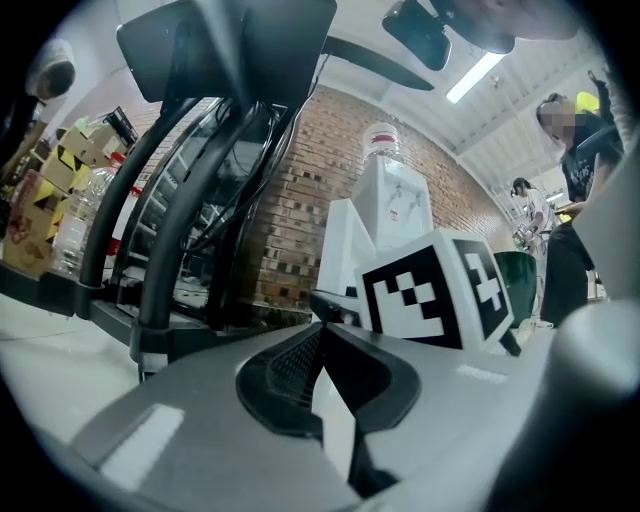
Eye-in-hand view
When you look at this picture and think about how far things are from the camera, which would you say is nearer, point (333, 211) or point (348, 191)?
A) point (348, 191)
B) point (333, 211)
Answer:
B
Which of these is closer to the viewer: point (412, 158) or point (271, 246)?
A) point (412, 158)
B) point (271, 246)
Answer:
B
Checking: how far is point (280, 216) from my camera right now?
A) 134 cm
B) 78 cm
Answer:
B
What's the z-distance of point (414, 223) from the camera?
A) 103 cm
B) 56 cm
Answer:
B
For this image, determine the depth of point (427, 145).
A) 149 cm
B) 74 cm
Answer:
A
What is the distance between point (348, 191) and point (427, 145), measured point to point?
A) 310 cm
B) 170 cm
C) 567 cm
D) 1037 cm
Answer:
B
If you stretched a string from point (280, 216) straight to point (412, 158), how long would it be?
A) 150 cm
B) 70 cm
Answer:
A
